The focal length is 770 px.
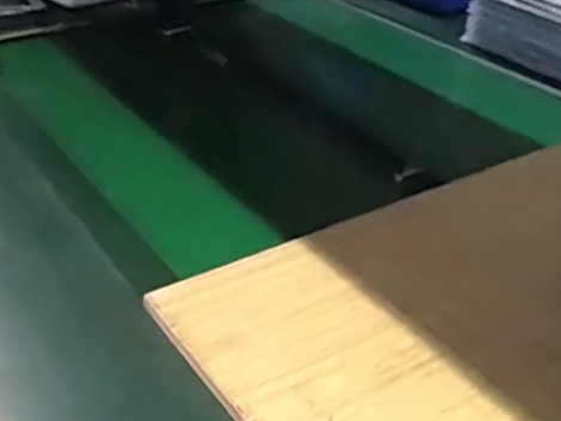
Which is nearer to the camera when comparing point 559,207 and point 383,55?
point 559,207

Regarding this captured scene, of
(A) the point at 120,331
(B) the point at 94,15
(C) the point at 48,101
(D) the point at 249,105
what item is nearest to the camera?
(A) the point at 120,331

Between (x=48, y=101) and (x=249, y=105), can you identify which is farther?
(x=249, y=105)

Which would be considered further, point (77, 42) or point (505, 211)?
point (77, 42)

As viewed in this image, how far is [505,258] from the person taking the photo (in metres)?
0.689

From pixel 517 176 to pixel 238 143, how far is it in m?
0.515

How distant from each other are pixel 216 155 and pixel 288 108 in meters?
0.134

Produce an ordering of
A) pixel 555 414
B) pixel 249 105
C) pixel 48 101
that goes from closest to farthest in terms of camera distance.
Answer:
pixel 555 414
pixel 48 101
pixel 249 105

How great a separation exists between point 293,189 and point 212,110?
0.598ft

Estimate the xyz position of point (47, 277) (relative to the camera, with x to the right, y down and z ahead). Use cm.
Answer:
(-21.4, 6.1, 69.8)

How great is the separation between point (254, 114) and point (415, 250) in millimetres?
546

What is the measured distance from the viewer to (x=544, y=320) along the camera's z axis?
63.3 centimetres

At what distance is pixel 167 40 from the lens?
1.309m

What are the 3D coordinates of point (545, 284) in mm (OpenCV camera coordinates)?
(219, 61, 659)

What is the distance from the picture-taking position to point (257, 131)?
3.959 ft

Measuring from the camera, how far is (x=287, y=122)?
1208 millimetres

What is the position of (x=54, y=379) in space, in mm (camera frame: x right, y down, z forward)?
(-182, 136, 611)

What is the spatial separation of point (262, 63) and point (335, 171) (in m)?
0.208

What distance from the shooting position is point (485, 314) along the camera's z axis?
2.117ft

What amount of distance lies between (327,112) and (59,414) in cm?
73.5

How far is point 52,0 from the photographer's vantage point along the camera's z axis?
1.319 meters

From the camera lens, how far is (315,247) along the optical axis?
73.3cm

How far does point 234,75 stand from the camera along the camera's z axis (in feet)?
3.837
